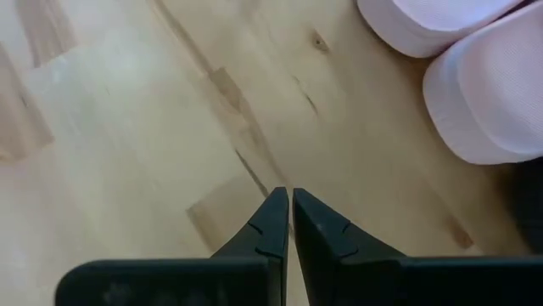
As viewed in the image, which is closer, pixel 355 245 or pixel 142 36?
pixel 355 245

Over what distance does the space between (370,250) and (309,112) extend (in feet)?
0.397

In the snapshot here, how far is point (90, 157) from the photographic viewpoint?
0.164 m

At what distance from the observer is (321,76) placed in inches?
6.99

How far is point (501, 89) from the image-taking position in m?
0.147

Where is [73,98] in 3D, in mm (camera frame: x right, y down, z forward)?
(-123, -34, 170)

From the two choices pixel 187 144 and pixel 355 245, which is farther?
pixel 187 144

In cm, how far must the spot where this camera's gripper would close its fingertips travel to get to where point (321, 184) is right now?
6.0

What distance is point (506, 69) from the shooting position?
0.149 meters

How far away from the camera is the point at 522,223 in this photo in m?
0.164

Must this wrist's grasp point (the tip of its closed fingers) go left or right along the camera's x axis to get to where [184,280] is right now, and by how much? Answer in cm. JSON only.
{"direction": "left", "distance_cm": 2.1}

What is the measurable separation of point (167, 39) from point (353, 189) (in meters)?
0.152

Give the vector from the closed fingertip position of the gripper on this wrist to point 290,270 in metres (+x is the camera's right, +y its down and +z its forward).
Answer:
(0.000, 0.049, 0.048)

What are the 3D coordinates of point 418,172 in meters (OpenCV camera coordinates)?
(0.090, 0.012, 0.168)

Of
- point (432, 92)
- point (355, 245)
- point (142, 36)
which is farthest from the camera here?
point (142, 36)

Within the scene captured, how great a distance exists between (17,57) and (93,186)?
3.89 inches

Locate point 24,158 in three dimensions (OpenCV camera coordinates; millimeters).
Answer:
(-147, 4, 163)

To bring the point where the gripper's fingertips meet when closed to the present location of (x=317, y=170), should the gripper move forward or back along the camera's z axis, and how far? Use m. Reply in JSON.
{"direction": "forward", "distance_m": 0.058}

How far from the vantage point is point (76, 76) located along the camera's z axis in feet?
0.567

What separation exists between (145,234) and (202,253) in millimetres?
35

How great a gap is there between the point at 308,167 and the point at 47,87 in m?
0.170

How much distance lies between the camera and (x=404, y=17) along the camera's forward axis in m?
0.154

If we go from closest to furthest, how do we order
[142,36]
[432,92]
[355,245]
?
[355,245] → [432,92] → [142,36]

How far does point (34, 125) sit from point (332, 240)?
0.629 ft

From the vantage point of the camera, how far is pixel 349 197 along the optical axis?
16.5 centimetres

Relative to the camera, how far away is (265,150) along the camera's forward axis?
0.552ft
